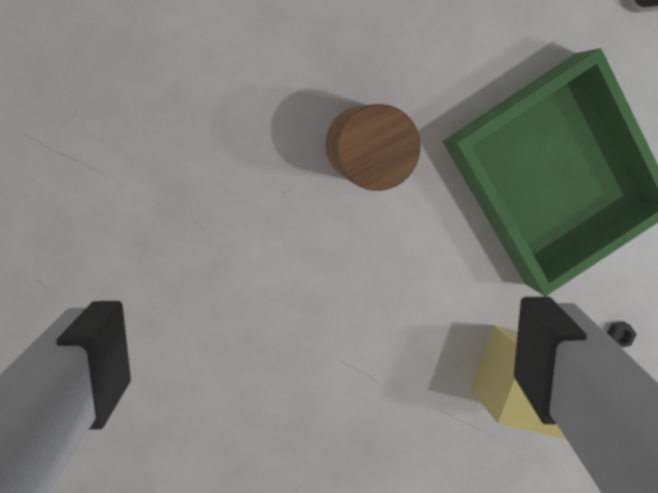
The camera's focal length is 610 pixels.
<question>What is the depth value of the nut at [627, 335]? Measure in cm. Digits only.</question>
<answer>43.3</answer>
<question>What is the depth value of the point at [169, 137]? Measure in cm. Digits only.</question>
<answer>36.9</answer>
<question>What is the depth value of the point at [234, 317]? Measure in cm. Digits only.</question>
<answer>39.8</answer>
